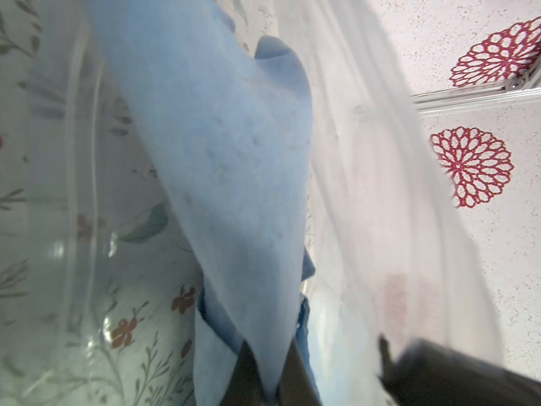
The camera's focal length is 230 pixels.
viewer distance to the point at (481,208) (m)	0.542
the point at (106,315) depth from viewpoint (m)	0.096
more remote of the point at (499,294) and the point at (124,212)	point at (499,294)
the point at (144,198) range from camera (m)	0.110
